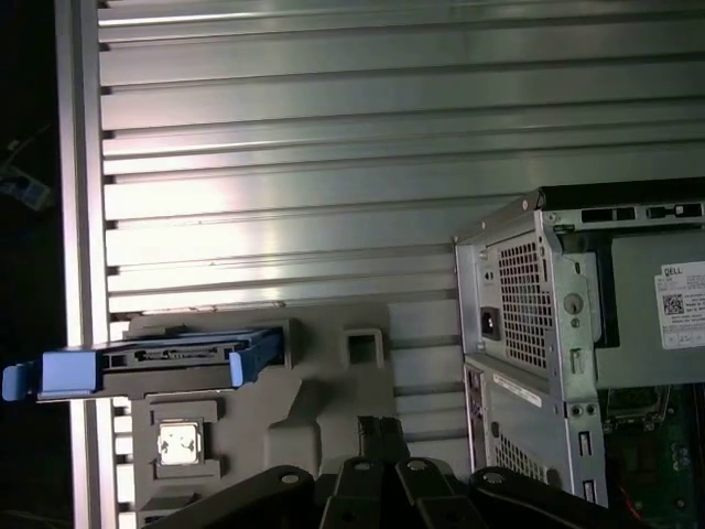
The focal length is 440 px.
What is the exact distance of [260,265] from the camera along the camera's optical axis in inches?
14.78

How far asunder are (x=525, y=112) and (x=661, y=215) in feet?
0.689

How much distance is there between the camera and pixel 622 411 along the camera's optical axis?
351mm

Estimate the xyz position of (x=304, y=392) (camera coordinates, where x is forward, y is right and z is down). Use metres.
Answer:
(0.315, -0.035, 0.089)

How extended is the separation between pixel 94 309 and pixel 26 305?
1042 millimetres

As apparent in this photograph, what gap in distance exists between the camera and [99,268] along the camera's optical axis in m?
0.372

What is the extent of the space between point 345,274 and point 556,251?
0.656 ft

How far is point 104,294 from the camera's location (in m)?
0.370

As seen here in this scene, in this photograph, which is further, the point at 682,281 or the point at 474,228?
the point at 474,228

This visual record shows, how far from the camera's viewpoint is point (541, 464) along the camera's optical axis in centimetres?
22.9

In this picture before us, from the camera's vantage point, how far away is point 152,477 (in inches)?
13.59

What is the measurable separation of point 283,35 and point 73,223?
0.810 ft

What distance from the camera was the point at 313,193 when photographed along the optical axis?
380 mm

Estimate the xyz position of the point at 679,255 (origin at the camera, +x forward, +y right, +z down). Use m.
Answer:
(0.220, 0.167, -0.008)

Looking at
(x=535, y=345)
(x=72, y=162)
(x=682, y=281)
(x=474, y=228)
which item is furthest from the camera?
(x=72, y=162)

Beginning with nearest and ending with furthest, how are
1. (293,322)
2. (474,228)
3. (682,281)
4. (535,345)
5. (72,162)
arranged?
(682,281) < (535,345) < (474,228) < (293,322) < (72,162)

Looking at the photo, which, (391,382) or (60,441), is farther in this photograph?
(60,441)

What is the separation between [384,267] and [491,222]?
0.389ft

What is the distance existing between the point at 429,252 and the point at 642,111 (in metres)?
0.234

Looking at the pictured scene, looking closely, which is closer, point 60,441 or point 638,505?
point 638,505

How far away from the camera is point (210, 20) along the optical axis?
386 millimetres

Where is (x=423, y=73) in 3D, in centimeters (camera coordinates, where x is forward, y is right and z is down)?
(38.7, 6.3, -17.6)

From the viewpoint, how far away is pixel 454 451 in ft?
1.214
